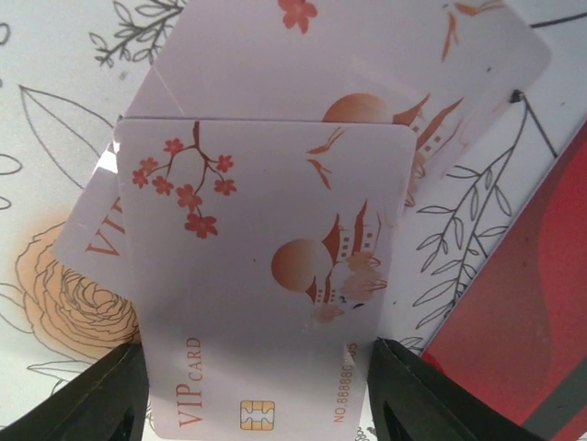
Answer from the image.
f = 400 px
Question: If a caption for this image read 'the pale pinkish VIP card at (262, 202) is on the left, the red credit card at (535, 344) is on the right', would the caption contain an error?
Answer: no

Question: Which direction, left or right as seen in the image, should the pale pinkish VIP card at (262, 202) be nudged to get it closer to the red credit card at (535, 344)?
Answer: right

